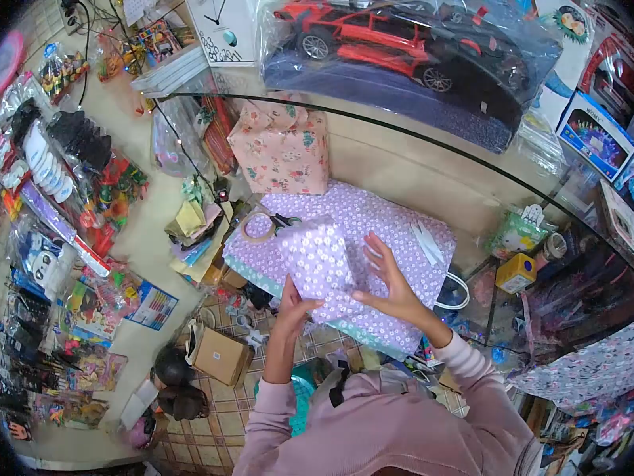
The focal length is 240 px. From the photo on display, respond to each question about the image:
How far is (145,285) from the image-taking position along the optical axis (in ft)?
3.292

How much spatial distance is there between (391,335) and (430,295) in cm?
12.6

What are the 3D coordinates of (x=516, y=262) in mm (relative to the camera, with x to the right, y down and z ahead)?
(443, 56, 406)

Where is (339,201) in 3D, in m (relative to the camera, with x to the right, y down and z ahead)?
(0.058, -0.092, 0.615)

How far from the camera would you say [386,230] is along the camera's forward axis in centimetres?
56.6

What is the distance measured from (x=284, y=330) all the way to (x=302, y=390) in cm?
62.2

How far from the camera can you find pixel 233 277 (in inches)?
42.69

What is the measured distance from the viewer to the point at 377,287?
0.496 m

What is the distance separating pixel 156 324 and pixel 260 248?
45.33 inches

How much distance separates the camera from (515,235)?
1.310 ft

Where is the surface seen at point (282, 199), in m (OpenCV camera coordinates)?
(-0.092, -0.102, 0.645)

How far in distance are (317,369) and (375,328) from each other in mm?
953

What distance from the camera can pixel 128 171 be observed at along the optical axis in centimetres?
65.2

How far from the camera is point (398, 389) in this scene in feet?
1.253

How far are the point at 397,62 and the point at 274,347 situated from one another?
1.390 feet

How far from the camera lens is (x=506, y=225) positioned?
40.5 centimetres

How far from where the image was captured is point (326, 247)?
1.137 ft

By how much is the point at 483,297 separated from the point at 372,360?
2.710ft
